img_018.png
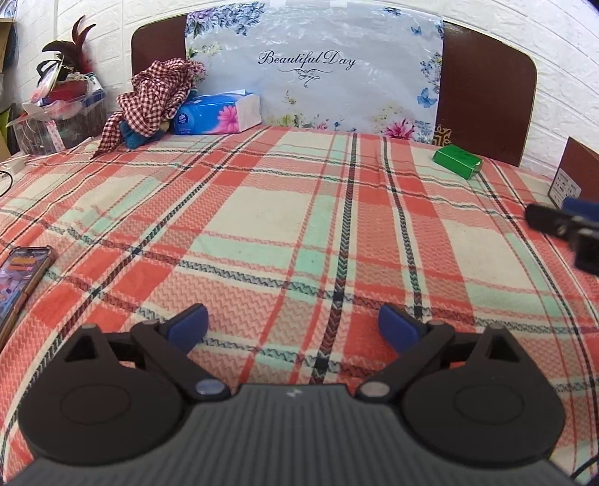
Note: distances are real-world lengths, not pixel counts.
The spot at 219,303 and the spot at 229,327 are two centimetres apart.
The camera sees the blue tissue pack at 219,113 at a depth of forty centimetres.
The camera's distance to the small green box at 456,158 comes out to thirty-three centimetres.
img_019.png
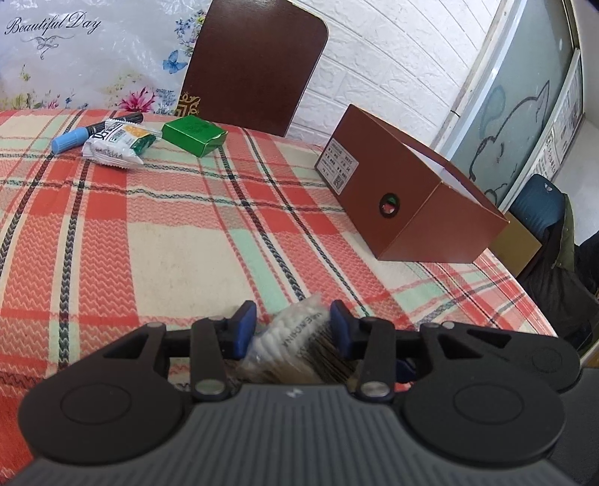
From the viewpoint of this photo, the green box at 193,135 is twenty-eight centimetres away.
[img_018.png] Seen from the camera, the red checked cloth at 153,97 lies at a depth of thirty-six centimetres.
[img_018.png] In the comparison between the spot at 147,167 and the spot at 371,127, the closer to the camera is the spot at 147,167.
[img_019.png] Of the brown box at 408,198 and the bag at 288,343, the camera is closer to the bag.
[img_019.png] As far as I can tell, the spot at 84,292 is twelve centimetres from the camera.
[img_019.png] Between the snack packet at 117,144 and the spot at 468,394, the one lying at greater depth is the snack packet at 117,144.
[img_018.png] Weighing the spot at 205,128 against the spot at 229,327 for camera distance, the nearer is the spot at 229,327.
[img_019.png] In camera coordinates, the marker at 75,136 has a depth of twenty centimetres.
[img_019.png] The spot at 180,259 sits seventeen centimetres from the camera.
